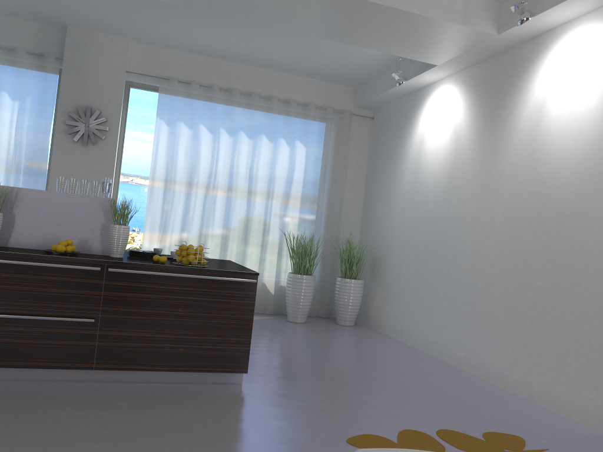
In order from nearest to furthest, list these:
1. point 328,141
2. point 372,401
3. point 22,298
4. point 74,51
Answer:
1. point 22,298
2. point 372,401
3. point 74,51
4. point 328,141

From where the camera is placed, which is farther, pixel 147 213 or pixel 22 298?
pixel 147 213

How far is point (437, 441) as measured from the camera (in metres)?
3.19

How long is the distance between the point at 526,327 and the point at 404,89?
3.55 metres

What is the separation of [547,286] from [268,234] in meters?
4.09

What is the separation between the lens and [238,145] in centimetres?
736

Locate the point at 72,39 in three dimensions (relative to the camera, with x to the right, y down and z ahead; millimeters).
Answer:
(-2891, -2363, 6599)

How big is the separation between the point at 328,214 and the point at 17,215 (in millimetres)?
4650

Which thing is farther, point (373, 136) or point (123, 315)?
point (373, 136)

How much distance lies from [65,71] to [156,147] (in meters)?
1.43

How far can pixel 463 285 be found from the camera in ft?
17.7

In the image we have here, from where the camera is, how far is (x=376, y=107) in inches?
308

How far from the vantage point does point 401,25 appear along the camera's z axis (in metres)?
4.82

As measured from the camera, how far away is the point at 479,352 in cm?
504

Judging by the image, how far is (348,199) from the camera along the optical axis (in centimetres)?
794

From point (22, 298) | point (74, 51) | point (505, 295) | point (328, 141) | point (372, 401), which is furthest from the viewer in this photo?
point (328, 141)

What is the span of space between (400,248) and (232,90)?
316cm

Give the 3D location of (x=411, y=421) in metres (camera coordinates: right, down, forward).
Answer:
(0.74, 1.32, 3.53)

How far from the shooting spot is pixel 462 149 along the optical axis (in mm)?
5663

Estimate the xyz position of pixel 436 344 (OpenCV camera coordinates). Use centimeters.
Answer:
(148, 130, 574)

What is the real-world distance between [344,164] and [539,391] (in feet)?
14.5

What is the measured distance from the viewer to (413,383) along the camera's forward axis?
178 inches

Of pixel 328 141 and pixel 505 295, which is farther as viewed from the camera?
pixel 328 141
